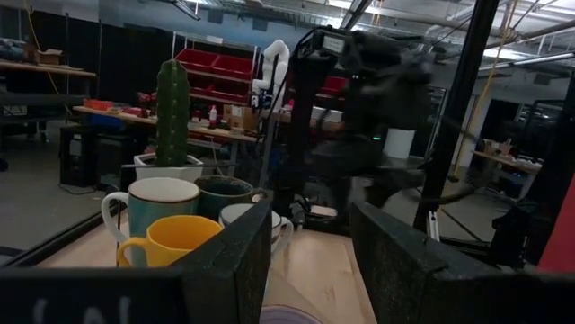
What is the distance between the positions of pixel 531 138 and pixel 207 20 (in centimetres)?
582.8

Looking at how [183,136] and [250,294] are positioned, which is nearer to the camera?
[250,294]

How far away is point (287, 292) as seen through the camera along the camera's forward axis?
49.4cm

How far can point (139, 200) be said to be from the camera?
38.0cm

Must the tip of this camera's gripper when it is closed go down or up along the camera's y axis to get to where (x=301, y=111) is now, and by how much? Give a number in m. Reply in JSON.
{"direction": "up", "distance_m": 0.142}

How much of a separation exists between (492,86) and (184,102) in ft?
19.078

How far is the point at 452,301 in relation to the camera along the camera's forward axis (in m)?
0.052

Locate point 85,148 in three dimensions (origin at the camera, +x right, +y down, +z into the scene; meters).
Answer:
(-2.037, -0.160, 2.881)

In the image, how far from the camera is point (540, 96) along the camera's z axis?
480.2cm

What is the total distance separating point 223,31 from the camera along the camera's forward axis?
5.155m

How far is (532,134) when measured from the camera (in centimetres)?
469.4

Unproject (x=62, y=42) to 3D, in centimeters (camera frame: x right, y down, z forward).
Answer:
(-335.8, -180.4, 425.2)

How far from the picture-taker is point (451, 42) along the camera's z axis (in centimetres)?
479.3

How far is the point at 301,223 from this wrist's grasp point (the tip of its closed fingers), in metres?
0.663

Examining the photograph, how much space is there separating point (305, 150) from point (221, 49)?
423.9cm

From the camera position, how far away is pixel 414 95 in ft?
1.143

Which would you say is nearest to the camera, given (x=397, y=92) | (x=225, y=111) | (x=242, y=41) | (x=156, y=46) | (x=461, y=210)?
(x=397, y=92)

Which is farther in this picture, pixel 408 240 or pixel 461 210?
pixel 461 210

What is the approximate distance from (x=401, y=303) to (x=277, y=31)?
5.632 m

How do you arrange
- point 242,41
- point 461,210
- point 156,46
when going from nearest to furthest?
point 461,210
point 156,46
point 242,41

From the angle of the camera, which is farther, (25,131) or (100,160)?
(25,131)

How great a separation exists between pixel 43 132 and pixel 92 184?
5.668 feet

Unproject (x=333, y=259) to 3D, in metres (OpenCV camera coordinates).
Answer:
(0.098, 0.210, 0.645)

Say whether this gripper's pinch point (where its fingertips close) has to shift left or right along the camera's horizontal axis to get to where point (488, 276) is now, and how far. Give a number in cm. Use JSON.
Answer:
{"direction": "right", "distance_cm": 2.1}

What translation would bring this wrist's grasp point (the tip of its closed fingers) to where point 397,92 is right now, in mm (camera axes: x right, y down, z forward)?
(117, -105, 233)

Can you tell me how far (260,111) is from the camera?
293.6 centimetres

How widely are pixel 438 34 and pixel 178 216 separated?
5.583 meters
